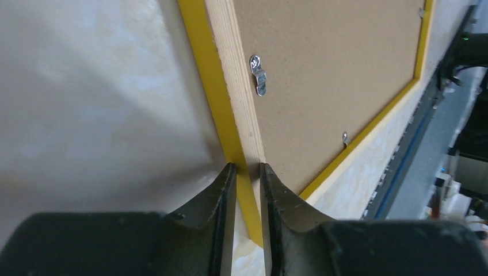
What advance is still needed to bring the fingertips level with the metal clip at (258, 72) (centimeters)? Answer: 4.4 centimeters
